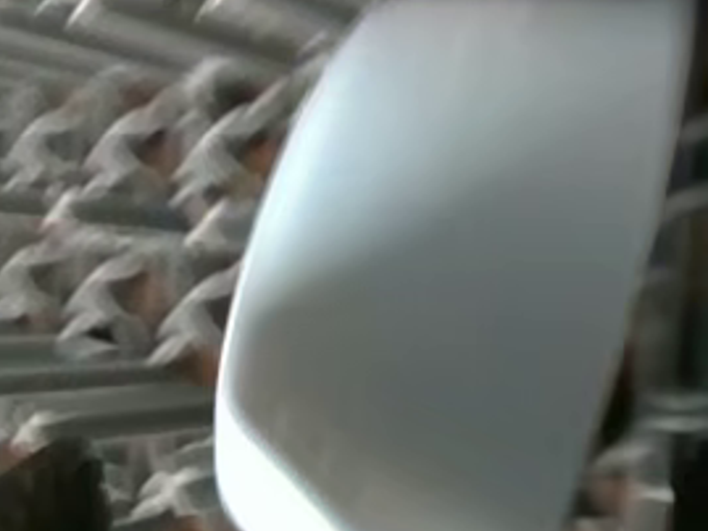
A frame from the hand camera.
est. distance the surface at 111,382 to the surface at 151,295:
3.2 cm
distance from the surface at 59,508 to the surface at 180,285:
20.4 cm
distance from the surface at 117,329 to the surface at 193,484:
7.0 cm
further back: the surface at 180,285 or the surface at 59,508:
The surface at 180,285
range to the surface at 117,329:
31.5 cm
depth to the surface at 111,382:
30.1 cm
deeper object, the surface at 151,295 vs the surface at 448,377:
The surface at 151,295
